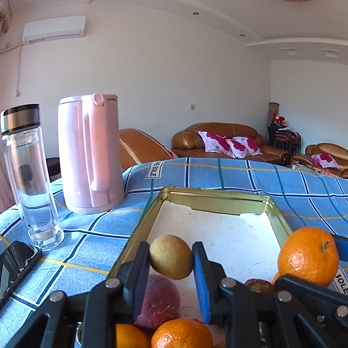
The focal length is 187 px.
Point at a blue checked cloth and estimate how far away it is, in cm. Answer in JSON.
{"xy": [314, 187], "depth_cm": 38.4}
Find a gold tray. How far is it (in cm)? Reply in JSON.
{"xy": [215, 197], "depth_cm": 32.6}
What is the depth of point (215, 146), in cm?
239.0
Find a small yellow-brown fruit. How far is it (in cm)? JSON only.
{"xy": [170, 256], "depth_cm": 10.4}
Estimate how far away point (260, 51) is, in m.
2.916
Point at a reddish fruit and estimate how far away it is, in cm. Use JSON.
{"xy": [158, 300], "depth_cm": 12.7}
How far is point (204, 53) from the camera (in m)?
2.434
